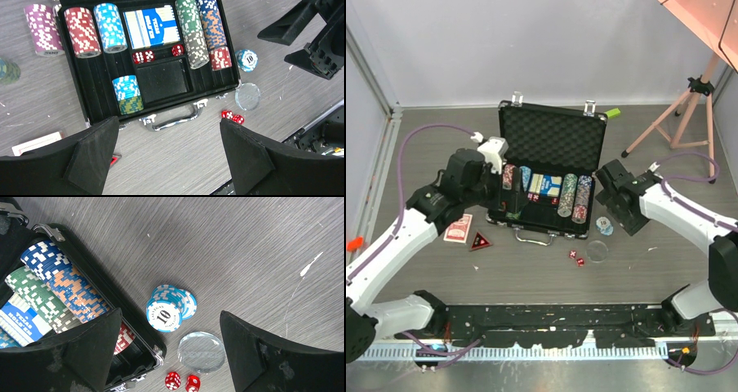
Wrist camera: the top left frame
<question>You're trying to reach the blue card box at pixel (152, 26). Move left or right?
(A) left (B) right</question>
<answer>A</answer>
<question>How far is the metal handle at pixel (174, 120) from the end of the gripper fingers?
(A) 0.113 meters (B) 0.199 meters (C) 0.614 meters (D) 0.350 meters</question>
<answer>B</answer>
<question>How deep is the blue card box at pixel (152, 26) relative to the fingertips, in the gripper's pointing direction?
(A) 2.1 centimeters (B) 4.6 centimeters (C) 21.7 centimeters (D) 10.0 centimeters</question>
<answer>C</answer>
